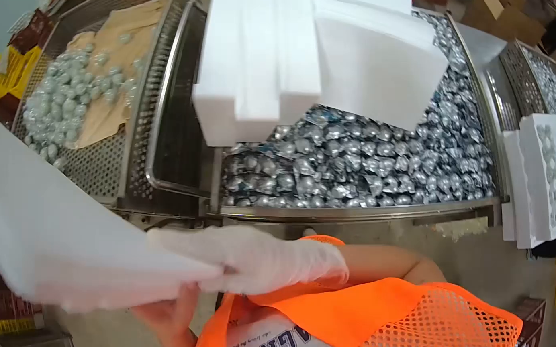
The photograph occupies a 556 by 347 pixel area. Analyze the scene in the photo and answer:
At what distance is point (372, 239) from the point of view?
4.450 ft

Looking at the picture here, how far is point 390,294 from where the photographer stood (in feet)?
0.73

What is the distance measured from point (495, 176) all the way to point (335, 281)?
752mm

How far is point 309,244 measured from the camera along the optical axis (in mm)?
285

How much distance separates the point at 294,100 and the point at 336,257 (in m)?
0.32

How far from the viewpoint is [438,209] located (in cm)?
61.8

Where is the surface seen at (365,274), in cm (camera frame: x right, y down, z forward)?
(12.3, 14.4, 31.3)

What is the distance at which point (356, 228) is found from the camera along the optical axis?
1.35 m

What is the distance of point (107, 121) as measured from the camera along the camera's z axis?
0.67 metres

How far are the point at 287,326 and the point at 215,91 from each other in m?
0.37

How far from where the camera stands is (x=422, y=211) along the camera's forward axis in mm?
611

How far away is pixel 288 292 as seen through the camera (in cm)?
30.8

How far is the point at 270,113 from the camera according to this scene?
456 mm

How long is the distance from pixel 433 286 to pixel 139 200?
60.9 cm

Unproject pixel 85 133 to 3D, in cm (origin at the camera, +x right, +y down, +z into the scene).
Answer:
(-69.3, -13.0, 68.3)

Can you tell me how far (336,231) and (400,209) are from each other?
2.775 ft

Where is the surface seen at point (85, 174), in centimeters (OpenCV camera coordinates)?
(-64.5, 1.7, 64.3)
